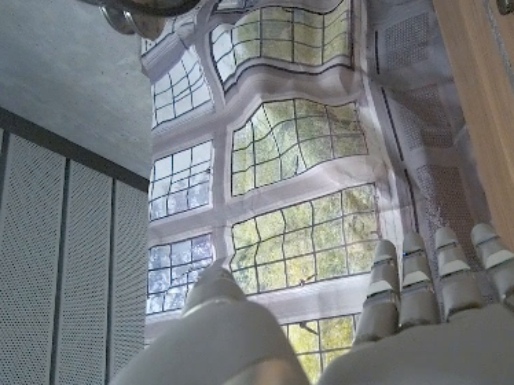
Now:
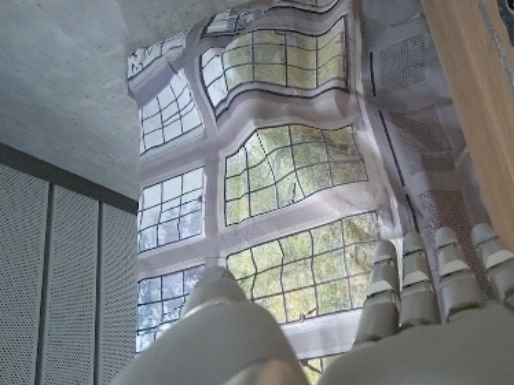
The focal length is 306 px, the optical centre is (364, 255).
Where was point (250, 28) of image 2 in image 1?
[259, 4]
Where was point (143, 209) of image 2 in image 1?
[154, 180]
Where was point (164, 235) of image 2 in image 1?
[173, 205]
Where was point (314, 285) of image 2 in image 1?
[313, 252]
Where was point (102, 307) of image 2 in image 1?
[114, 279]
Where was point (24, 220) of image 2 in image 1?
[42, 192]
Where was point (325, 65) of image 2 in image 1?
[330, 42]
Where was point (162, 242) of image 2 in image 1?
[172, 212]
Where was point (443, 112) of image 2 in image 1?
[444, 90]
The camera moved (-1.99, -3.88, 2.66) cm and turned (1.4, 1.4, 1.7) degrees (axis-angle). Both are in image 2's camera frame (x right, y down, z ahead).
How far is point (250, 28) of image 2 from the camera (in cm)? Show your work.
Match in image 1: (259, 4)
Lens distortion: small, but non-square pixels can throw off triangulation
Depth by eye ≈ 73.9 cm
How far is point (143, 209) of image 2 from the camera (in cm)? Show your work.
Match in image 1: (154, 180)
Lens distortion: small, but non-square pixels can throw off triangulation
Depth by eye ≈ 77.8 cm
